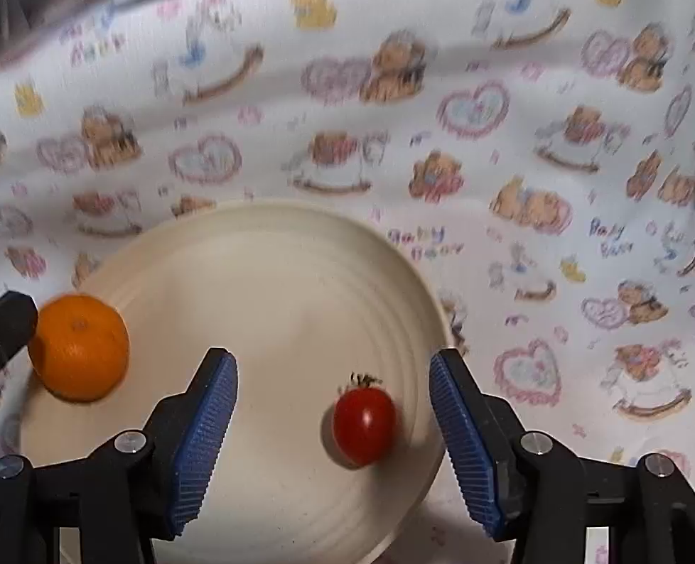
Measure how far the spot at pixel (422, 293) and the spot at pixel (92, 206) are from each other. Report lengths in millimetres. 176 millimetres
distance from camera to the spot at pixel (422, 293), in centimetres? 17.2 centimetres
